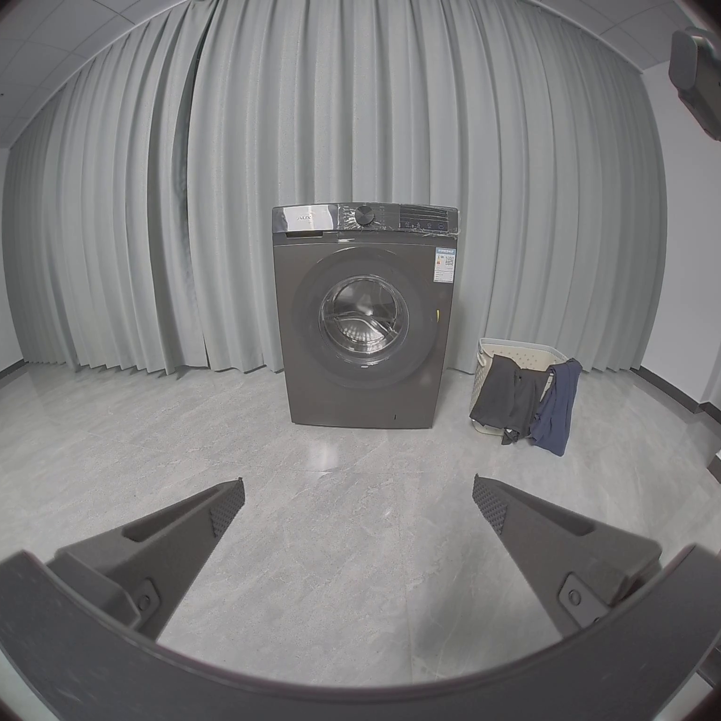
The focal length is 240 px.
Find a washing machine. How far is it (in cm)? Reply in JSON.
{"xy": [364, 274], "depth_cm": 71.9}
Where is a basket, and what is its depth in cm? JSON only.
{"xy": [533, 356], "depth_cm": 96.5}
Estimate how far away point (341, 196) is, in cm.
107.3
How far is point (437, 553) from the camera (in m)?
0.511
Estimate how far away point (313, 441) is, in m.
0.922
